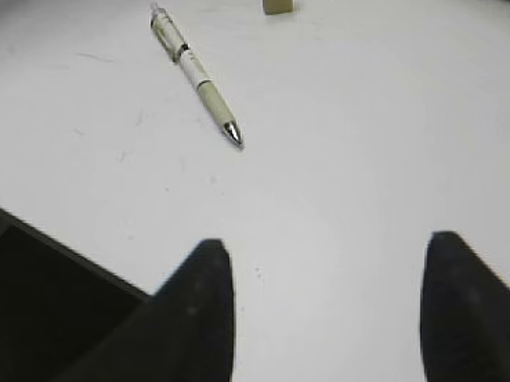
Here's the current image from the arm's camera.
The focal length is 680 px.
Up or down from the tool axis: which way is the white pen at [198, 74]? down
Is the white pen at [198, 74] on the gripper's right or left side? left
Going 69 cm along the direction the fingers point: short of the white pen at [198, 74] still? no
